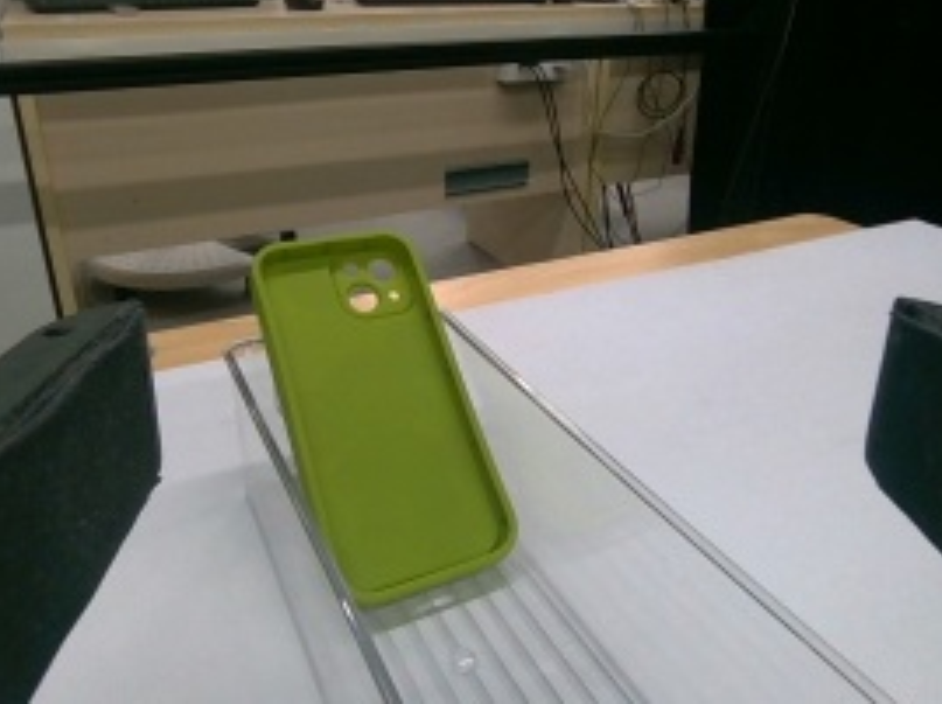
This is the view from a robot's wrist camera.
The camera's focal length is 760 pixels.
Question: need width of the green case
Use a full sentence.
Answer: The true width of the green case is 7.4 cm.

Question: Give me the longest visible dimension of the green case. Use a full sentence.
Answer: Along its longest axis, the green case measures 15.2 cm.

